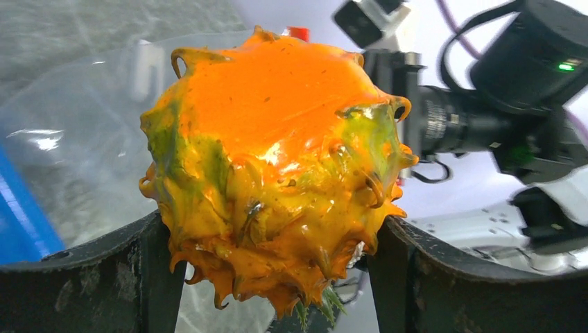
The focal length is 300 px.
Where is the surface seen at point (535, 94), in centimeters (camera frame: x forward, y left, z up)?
(20.7, -17.0, 5.2)

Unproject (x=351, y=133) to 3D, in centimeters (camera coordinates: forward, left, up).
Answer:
(8.2, -1.6, 1.0)

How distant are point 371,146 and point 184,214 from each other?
5.5 centimetres

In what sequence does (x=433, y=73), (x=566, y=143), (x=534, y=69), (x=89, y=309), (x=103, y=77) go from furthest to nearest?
(x=433, y=73) → (x=103, y=77) → (x=566, y=143) → (x=534, y=69) → (x=89, y=309)

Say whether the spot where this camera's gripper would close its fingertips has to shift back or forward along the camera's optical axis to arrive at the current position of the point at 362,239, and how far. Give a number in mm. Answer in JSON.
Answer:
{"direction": "back", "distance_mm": 60}

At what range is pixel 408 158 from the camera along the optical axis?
10.1cm

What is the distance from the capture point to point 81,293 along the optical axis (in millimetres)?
65

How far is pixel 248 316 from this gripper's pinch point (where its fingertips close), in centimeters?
34.9

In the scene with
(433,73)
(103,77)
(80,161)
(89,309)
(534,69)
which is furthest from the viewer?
(433,73)

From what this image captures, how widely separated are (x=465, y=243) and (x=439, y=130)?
317 millimetres

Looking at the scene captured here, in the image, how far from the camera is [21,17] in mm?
359

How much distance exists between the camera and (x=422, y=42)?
62.0 cm

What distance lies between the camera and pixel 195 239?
0.083 meters

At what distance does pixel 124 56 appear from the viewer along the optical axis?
443mm

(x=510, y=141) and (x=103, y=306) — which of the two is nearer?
(x=103, y=306)

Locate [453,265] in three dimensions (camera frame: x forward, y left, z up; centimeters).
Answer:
(7.1, -3.8, -2.3)

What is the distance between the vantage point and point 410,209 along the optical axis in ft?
2.687

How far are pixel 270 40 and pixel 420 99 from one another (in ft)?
0.498

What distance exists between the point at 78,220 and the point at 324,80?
34.9cm

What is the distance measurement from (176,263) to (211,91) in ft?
0.213

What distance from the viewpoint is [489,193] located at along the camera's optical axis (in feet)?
2.313

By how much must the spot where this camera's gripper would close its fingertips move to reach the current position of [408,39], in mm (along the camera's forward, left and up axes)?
(73, -92, 114)

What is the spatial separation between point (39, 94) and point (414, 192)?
2.548 feet

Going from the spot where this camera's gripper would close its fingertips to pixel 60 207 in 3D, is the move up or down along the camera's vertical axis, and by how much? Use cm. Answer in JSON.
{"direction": "down", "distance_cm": 2.4}

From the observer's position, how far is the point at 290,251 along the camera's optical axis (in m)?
0.079
